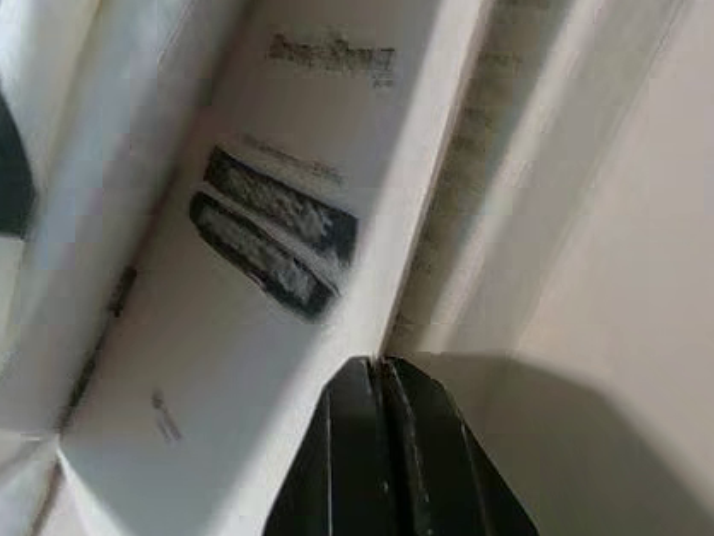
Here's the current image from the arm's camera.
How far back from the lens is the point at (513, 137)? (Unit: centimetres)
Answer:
9.8 cm.
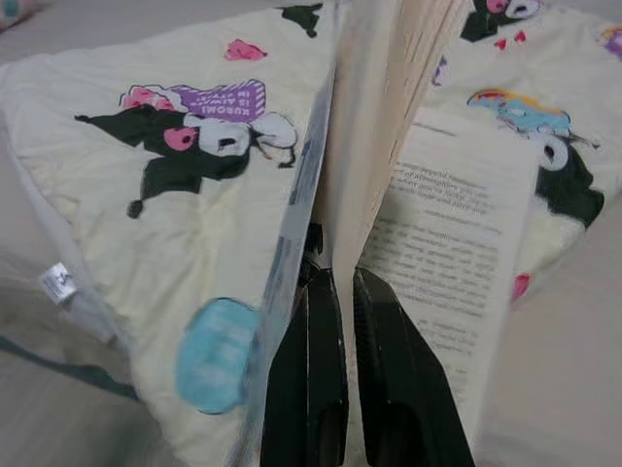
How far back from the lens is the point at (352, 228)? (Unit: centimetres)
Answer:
9.8 cm.
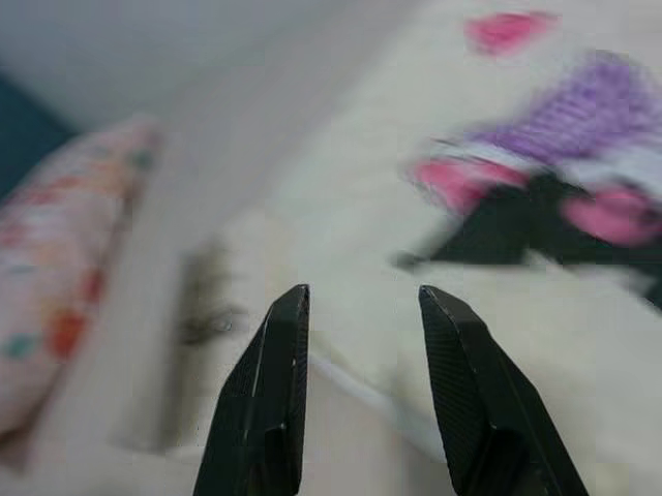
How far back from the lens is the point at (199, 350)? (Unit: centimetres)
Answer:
40.3 cm.
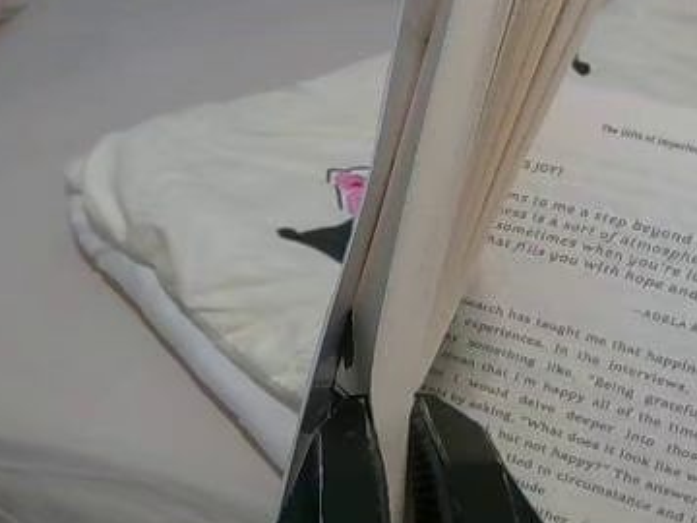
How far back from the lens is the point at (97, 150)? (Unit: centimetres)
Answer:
58.7 cm.
